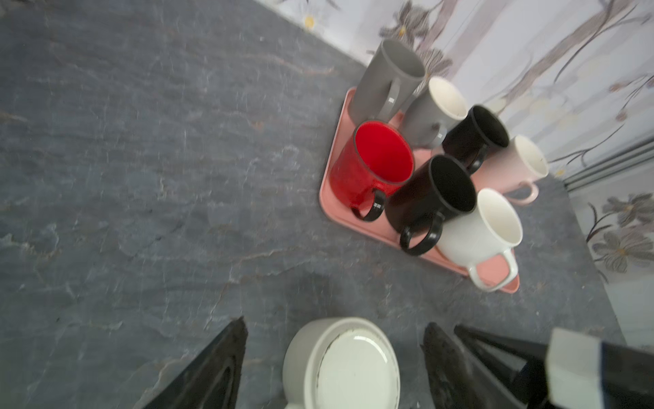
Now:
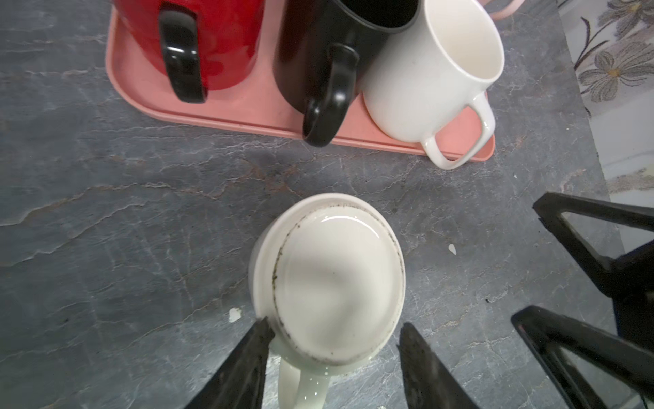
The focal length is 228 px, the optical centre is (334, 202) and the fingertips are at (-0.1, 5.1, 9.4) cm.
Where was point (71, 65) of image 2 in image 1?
[301, 186]
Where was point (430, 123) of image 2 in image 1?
[474, 258]
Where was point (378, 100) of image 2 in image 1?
[444, 238]
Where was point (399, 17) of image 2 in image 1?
[465, 206]
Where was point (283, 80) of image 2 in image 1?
[391, 213]
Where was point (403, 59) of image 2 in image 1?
[462, 221]
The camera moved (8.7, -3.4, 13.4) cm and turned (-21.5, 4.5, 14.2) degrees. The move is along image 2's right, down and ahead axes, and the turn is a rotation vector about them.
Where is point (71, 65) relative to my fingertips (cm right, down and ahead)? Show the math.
Match in image 1: (301, 186)
Lens distortion: small
Corrected for the turn = (301, 186) rotated by (21.5, -4.5, -14.2) degrees = (264, 106)
Shift in x = 264 − 71 = 193 px
Pixels from centre = 264 − 334 = -70 px
Depth = (focal length × move right − pixels from centre × move ahead) / shift = (228 × 8.7 − (-70) × 13.4) / 193 = (1983.6 − (-938)) / 193 = 2921.6 / 193 = 15.1 cm
Right of the camera ≈ -17.5 cm
Down from the camera ≈ -8.5 cm
From the fingertips = (right, down, depth) − fingertips = (-17.5, -8.5, 15.1) − (-0.1, 5.1, 9.4) = (-17.4, -13.6, 5.7) cm
Between the fingers? no
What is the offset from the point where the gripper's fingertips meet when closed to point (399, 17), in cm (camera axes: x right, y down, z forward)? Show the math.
Match in image 1: (465, 206)
Lens distortion: small, but non-square pixels can throw off triangulation
Estimated depth ≈ 15.5 cm
Right of the camera ≈ 4.4 cm
Down from the camera ≈ -11.8 cm
From the fingertips = (right, down, depth) − fingertips = (4.4, -11.8, 15.5) − (-0.1, 5.1, 9.4) = (4.5, -16.9, 6.1) cm
Between the fingers? no
